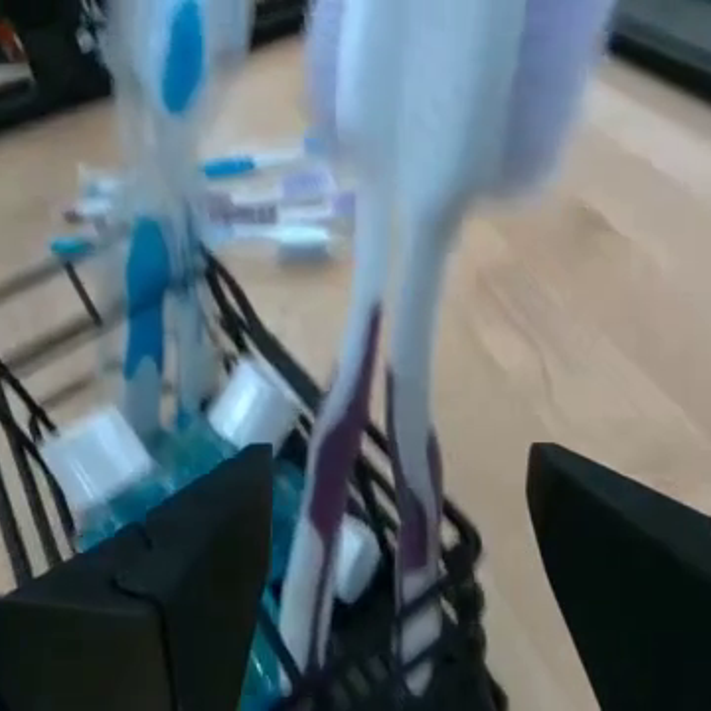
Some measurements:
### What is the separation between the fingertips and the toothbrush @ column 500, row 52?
0.065 metres.

